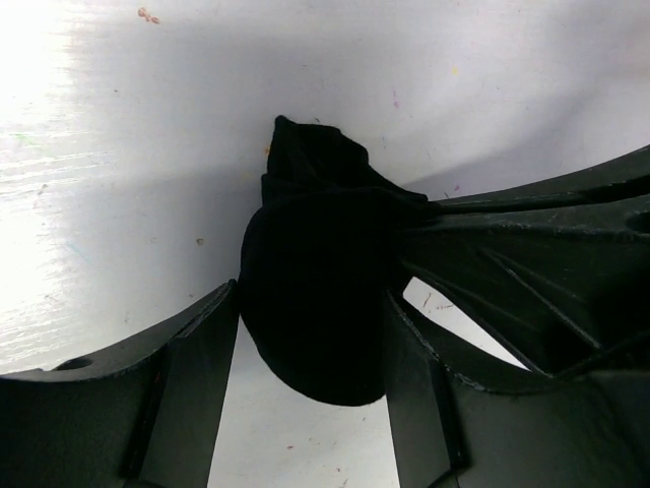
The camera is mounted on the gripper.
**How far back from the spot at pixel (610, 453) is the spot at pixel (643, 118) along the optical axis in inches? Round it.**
8 in, approximately.

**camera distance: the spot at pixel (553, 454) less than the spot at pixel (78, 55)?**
yes

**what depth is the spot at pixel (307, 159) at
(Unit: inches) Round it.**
Roughly 6 in from the viewpoint.

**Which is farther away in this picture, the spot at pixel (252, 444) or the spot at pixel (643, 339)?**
The more distant is the spot at pixel (252, 444).

